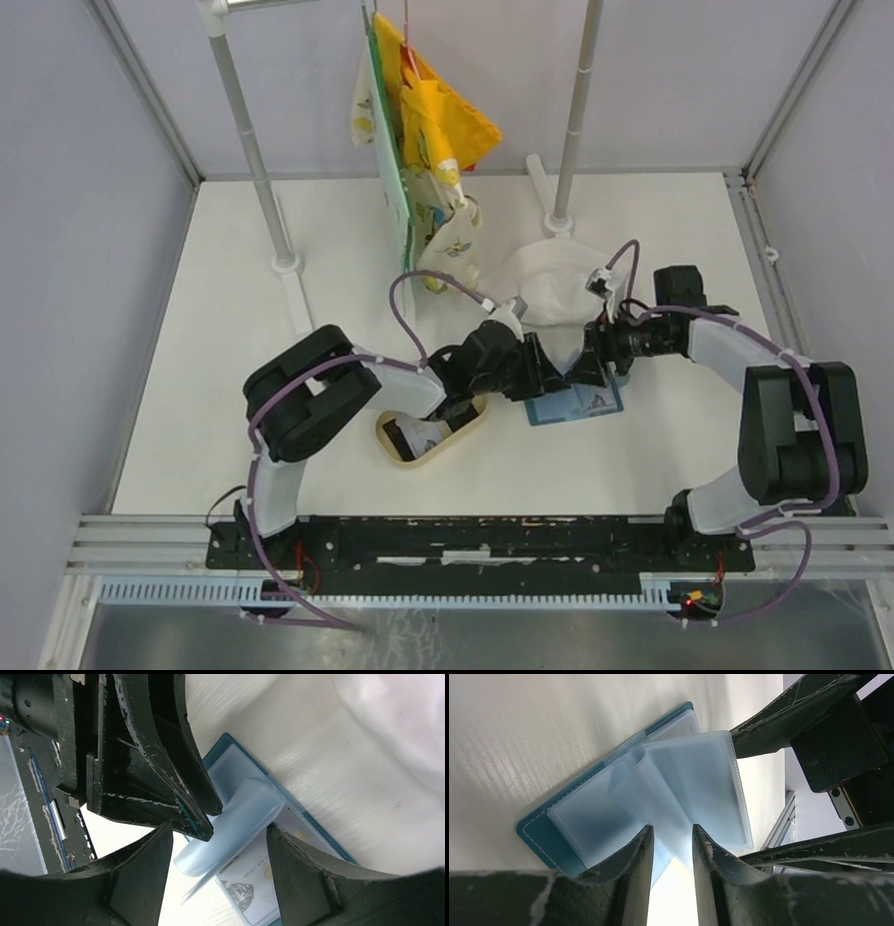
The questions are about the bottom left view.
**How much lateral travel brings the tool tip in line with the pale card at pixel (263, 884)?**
3.5 centimetres to the right

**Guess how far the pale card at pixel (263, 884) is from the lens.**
18.0 centimetres

